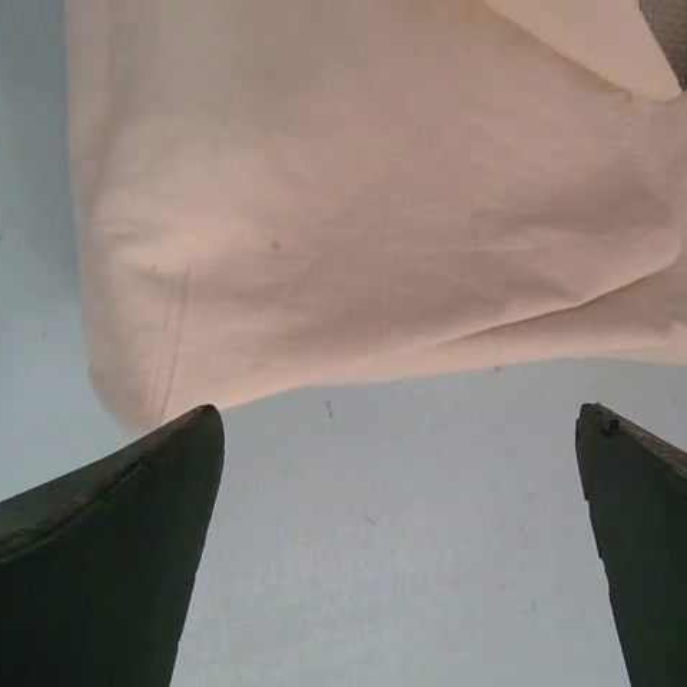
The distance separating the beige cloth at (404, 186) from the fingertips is 173 millimeters.
